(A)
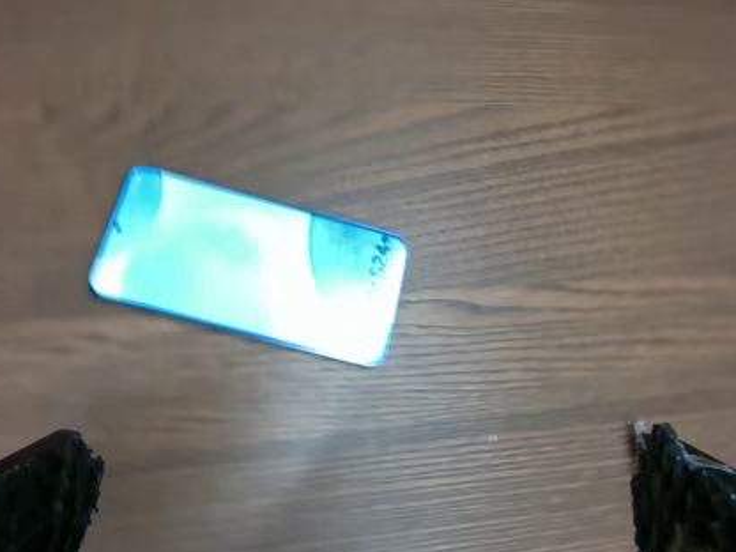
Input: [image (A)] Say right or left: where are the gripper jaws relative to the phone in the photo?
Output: right
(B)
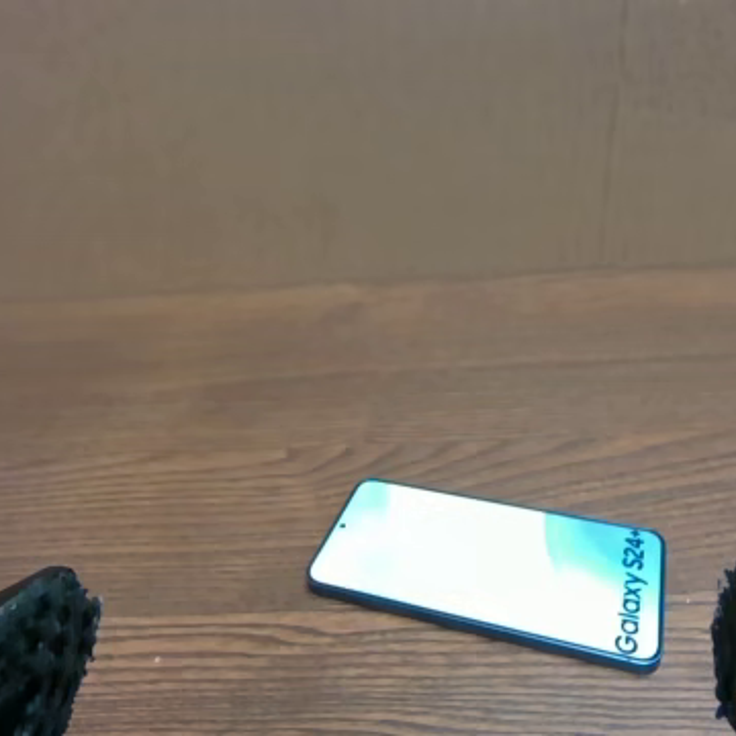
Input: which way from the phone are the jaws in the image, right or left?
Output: left
